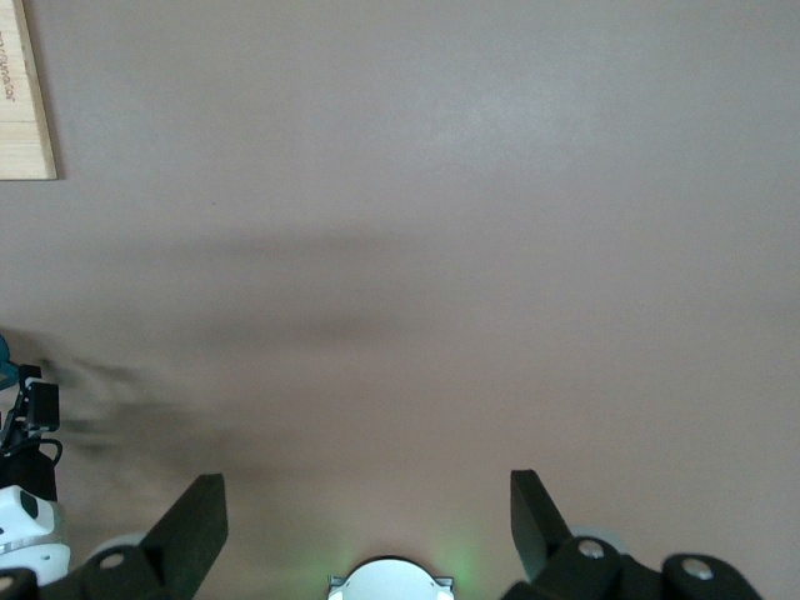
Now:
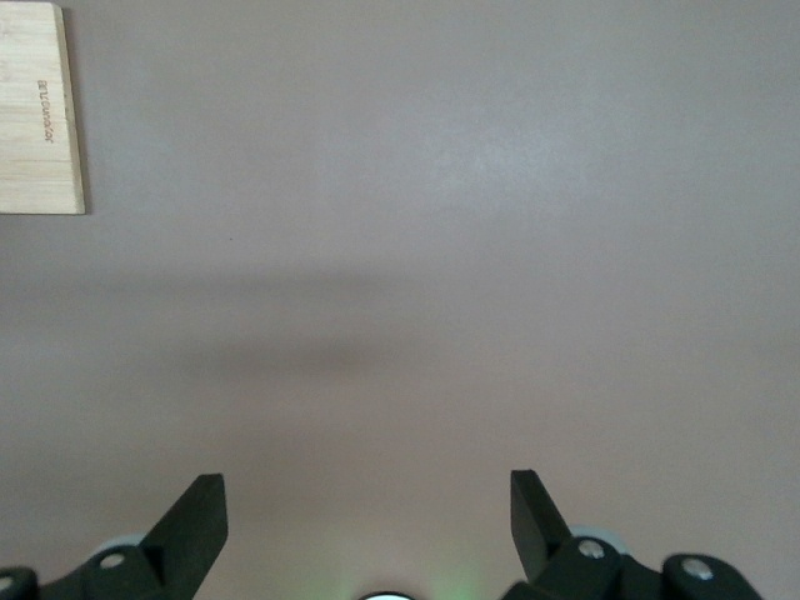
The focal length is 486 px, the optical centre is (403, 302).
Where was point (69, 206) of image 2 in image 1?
[38, 171]
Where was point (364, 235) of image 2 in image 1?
[354, 196]
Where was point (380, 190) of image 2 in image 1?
[370, 147]
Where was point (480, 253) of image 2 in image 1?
[478, 212]
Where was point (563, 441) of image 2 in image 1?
[564, 406]
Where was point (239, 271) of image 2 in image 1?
[224, 237]
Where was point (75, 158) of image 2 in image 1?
[41, 118]
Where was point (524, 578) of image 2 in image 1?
on the gripper
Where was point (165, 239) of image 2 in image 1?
[145, 204]
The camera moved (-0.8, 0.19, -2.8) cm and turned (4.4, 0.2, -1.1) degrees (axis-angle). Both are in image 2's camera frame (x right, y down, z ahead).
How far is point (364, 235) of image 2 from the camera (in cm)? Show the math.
Match in image 1: (354, 196)
Lens distortion: small
With the camera's turn undone = (354, 196) rotated by (-4.4, -0.2, 1.1) degrees = (355, 234)
Parallax in x = 355 - 364 = -9 px, too small to triangulate
Depth by eye ~ 61.0 cm
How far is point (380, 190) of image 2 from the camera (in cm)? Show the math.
Match in image 1: (370, 147)
Lens distortion: small
With the camera's turn undone = (370, 147) rotated by (-4.4, -0.2, 1.1) degrees = (372, 187)
Parallax in x = 372 - 380 = -8 px, too small to triangulate
Depth by eye ~ 59.9 cm
